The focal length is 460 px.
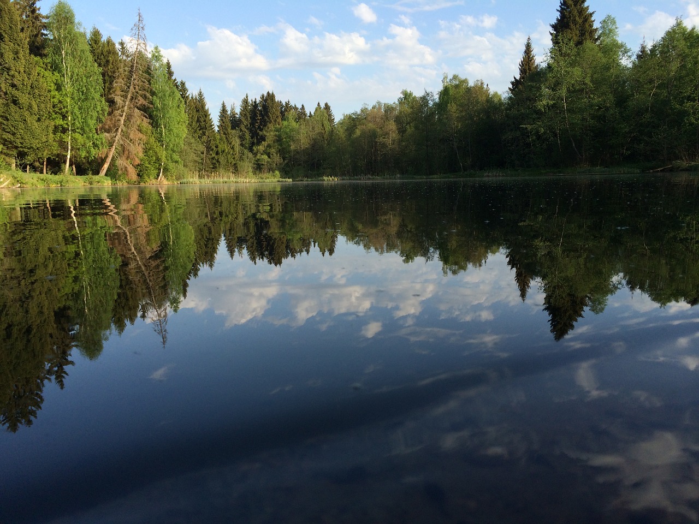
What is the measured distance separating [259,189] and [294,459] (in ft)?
122

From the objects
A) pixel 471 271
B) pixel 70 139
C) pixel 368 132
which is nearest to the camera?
pixel 471 271

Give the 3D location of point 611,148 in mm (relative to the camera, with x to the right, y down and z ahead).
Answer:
(25011, -10853, 44250)

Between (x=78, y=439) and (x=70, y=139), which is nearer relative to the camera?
(x=78, y=439)

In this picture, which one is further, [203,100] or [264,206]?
[203,100]

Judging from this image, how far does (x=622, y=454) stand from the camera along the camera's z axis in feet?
6.86

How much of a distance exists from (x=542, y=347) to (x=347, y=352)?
4.53 ft

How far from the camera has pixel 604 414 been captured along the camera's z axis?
242cm

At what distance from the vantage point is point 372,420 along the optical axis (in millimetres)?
2426

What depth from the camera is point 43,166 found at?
4388 cm

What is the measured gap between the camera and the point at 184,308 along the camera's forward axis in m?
4.57

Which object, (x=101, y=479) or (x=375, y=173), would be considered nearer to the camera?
(x=101, y=479)

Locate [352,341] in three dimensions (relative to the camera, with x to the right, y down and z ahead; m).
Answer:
(0.02, 0.61, 3.52)

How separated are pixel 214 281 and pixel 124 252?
2608 millimetres

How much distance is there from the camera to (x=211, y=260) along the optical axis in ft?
23.2

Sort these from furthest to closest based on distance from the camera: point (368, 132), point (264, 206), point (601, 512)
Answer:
point (368, 132)
point (264, 206)
point (601, 512)

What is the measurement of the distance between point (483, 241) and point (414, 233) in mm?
1616

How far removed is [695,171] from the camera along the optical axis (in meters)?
35.0

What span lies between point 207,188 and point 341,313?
38917 mm

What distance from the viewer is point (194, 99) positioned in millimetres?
73562

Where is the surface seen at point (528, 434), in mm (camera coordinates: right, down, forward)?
(865, 835, 2244)

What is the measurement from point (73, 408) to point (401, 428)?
1855 millimetres

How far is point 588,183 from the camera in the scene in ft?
84.7
